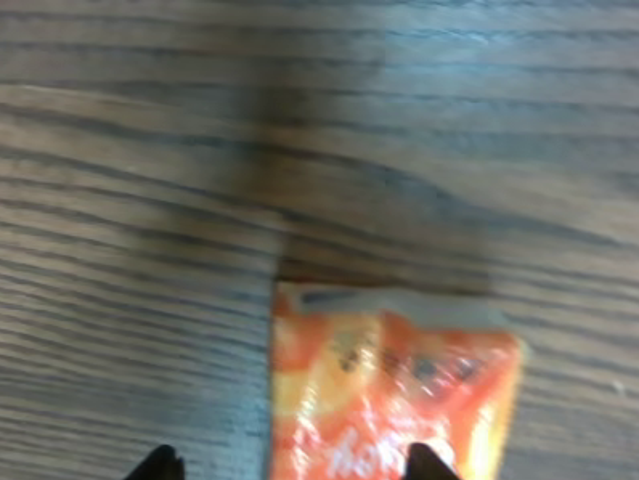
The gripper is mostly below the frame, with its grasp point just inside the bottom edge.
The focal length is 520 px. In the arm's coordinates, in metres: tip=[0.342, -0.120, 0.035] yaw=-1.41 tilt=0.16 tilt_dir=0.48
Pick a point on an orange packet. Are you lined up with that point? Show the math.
Orange packet: at (398, 360)
Spot straight below the gripper: (286, 403)
Gap right in the image ≈ 0.025 m
Gap up in the image ≈ 0.011 m
Image right, in the arm's axes = (cos(yaw), sin(yaw)) = (cos(-1.41), sin(-1.41)) = (0.160, -0.987)
Image up, in the arm's axes = (-sin(yaw), cos(yaw)) = (0.987, 0.160)
Move = gap right × image right + gap up × image up = 0.025 × (0.160, -0.987) + 0.011 × (0.987, 0.160) = (0.015, -0.023) m
Target = tip + move = (0.342, -0.120) + (0.015, -0.023) = (0.357, -0.143) m
Distance to move = √(0.015² + (-0.023)²) = 0.027 m
Lined up (within 0.02 m)? 0.027 ≥ 0.02, so no
